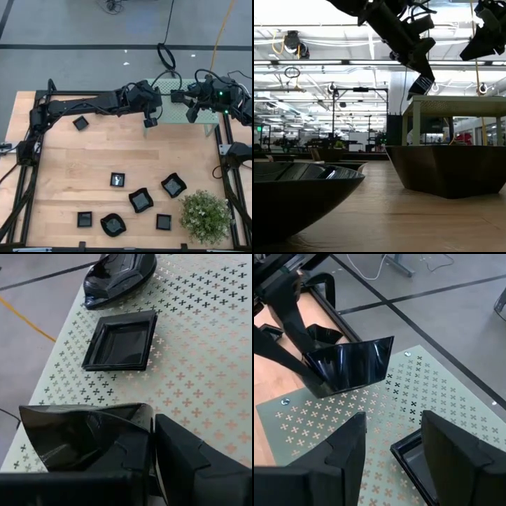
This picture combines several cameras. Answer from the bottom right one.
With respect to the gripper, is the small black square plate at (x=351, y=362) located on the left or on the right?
Left
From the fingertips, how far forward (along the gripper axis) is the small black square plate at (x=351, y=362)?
3.4 inches
